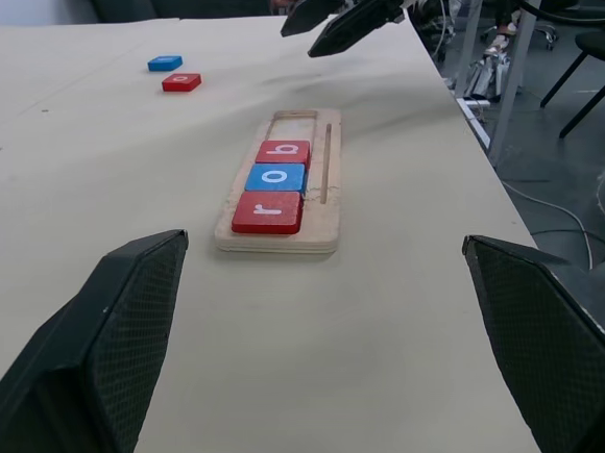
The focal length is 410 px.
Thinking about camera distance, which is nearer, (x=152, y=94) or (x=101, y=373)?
(x=101, y=373)

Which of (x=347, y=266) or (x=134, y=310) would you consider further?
(x=347, y=266)

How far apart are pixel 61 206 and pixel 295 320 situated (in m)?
0.16

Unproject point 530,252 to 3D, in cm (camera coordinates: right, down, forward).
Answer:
(4.5, 0.5, 8.1)

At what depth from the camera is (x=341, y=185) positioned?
24.1 cm

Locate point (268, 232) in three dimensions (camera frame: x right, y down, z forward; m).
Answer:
(-0.016, 0.003, 0.196)

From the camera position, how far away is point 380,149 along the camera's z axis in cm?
27.5

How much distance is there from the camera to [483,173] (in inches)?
9.69

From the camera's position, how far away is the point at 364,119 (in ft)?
1.03

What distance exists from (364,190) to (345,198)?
0.046ft

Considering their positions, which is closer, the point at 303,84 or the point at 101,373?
the point at 101,373

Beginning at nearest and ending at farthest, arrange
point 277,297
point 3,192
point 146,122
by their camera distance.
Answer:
point 277,297
point 3,192
point 146,122

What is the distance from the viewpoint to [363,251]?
19.3cm

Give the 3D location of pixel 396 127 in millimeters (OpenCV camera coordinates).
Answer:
(69, -73, 302)

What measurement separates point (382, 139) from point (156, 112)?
19.4cm

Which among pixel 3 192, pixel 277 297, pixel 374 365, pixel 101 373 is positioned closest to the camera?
pixel 101 373

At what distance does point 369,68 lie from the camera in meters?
0.41

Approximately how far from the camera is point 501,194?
0.23 metres

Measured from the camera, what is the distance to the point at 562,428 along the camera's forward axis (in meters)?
0.07

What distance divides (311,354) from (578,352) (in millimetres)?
96

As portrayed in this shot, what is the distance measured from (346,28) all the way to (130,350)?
34.9 centimetres

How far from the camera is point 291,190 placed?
21.7 cm

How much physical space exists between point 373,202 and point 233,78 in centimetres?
25.6
